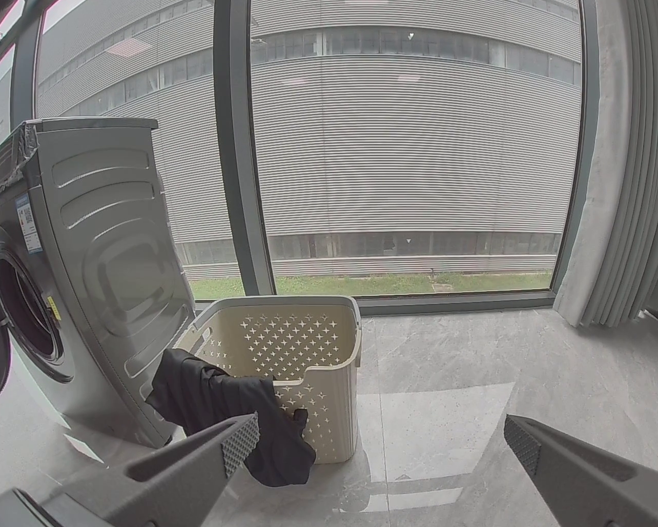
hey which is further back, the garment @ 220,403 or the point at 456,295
the point at 456,295
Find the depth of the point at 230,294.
~130.8 centimeters
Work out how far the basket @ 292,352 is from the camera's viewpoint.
~72.1 centimeters
